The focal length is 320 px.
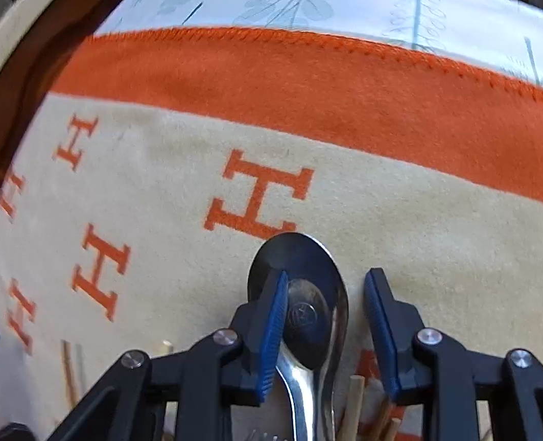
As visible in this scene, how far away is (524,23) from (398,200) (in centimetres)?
18.7

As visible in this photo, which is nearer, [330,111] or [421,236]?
[421,236]

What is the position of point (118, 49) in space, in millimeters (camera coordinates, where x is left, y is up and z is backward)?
(152, 153, -236)

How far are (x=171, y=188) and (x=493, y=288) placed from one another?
170 millimetres

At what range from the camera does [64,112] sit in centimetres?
23.3

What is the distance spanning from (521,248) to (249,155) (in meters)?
0.144

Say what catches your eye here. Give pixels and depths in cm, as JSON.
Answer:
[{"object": "large metal spoon", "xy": [307, 269], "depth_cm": 12.4}]

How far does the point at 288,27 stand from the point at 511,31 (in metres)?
0.163

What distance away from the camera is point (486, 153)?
0.125 meters

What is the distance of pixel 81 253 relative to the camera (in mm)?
178

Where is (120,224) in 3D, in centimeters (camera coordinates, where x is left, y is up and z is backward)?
(9.2, -0.4, -17.4)

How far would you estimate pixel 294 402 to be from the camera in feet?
0.352

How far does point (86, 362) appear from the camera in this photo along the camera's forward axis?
15.8cm

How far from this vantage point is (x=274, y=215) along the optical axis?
148 millimetres

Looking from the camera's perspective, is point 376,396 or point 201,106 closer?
point 376,396

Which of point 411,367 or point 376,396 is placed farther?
point 376,396

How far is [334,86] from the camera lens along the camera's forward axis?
0.159 m

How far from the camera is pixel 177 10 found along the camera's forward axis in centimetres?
23.3
